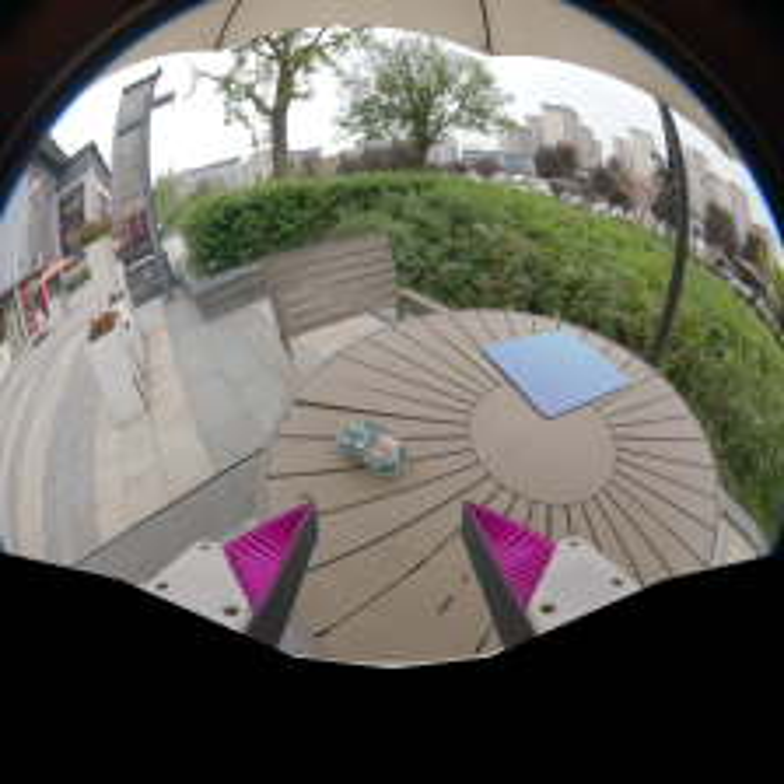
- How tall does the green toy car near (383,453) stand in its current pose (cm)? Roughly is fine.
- approx. 3 cm
